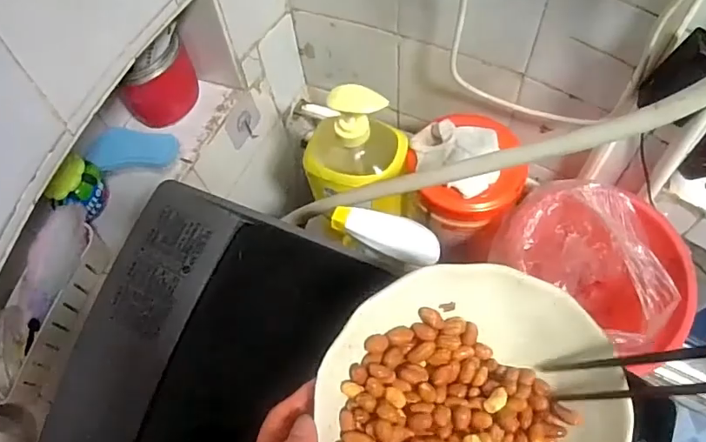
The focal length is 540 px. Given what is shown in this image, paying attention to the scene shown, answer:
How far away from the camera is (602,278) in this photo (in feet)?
1.935

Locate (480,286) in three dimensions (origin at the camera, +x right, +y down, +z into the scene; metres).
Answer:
(0.081, 0.041, 0.331)

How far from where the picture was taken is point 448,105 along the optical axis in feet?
2.238

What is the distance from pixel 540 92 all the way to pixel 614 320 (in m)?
0.301

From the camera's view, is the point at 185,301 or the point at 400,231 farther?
the point at 400,231

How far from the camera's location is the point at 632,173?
58.1cm

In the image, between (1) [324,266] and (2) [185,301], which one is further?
(1) [324,266]

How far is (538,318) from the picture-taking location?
0.329m

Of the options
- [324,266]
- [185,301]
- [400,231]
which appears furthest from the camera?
[324,266]

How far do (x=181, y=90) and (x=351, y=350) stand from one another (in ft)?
1.418

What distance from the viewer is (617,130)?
34.9 centimetres

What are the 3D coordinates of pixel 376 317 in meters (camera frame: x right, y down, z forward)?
(0.015, 0.060, 0.330)

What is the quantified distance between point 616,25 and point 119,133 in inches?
21.42

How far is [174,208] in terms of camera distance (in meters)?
0.445

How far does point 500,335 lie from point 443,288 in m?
0.053

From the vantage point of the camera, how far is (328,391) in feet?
1.006

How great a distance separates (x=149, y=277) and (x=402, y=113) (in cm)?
43.8

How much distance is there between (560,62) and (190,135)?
0.420m

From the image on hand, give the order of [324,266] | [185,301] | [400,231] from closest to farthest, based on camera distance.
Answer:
[185,301], [400,231], [324,266]

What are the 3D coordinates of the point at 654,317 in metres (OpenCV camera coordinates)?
(0.315, 0.092, 0.494)

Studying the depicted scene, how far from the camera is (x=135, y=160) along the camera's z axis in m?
0.597

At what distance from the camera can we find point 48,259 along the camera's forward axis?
476 millimetres
